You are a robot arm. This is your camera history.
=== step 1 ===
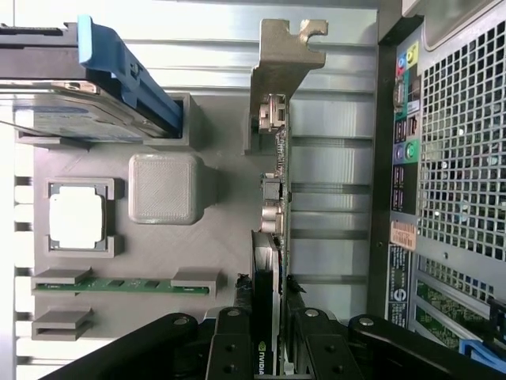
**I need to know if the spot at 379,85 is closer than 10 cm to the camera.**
No.

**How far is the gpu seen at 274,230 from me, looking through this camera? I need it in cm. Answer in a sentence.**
Measured from the camera, the gpu seen at 274,230 is 14.8 cm away.

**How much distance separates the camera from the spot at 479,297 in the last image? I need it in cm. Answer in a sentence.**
The range from the camera to the spot at 479,297 in the last image is 15.5 cm.

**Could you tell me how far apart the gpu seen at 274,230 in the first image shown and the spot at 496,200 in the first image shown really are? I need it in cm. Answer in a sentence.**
Measured point to point, the gpu seen at 274,230 in the first image shown and the spot at 496,200 in the first image shown are 10.5 cm apart.

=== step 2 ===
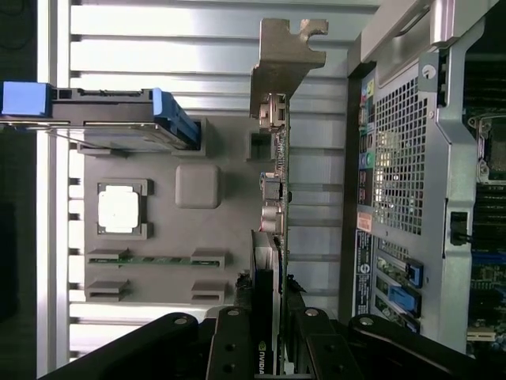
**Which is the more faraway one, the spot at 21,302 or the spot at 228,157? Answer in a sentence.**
Measured from the camera, the farther of the spot at 21,302 and the spot at 228,157 is the spot at 21,302.

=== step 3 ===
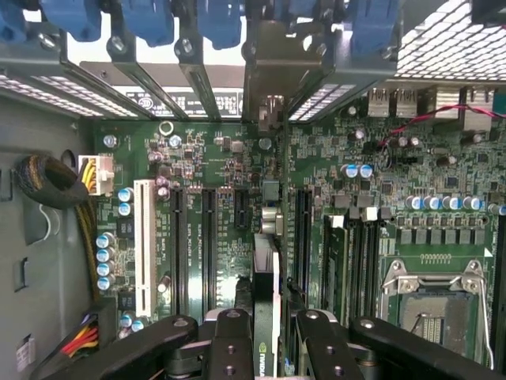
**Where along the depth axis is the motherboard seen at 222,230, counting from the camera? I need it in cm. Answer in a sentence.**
By my estimate, the motherboard seen at 222,230 is 20.6 cm from the camera.

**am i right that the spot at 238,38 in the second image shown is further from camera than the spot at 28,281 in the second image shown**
No.

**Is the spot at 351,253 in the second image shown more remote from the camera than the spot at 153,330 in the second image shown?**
Yes.

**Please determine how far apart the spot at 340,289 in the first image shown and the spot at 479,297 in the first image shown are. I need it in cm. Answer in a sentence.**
The Euclidean distance from the spot at 340,289 in the first image shown to the spot at 479,297 in the first image shown measures 12.6 cm.

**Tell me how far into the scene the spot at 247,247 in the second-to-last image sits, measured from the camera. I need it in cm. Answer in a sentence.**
Looking through the camera, the spot at 247,247 in the second-to-last image is about 34.6 cm away.

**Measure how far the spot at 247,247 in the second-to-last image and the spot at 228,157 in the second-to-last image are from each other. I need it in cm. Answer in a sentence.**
The Euclidean distance from the spot at 247,247 in the second-to-last image to the spot at 228,157 in the second-to-last image measures 10.1 cm.

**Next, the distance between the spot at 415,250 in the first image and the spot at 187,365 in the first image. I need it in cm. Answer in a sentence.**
Measured in 3D, the distance from the spot at 415,250 in the first image to the spot at 187,365 in the first image is 17.8 cm.

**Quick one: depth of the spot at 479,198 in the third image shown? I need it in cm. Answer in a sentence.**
Measured from the camera, the spot at 479,198 in the third image shown is 21.3 cm away.

